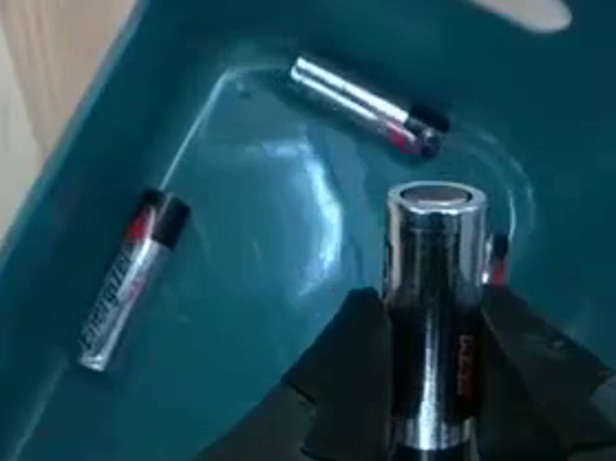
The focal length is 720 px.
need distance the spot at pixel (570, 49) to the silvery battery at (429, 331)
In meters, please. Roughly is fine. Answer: about 0.11m
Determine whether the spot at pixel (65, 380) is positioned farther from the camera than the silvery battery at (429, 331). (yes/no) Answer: yes
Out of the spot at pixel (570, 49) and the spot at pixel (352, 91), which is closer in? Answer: the spot at pixel (570, 49)
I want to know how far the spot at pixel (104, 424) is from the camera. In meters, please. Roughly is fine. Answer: about 0.20m
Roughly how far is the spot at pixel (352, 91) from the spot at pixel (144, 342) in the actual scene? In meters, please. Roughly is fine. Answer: about 0.09m
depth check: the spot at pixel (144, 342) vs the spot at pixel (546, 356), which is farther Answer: the spot at pixel (144, 342)
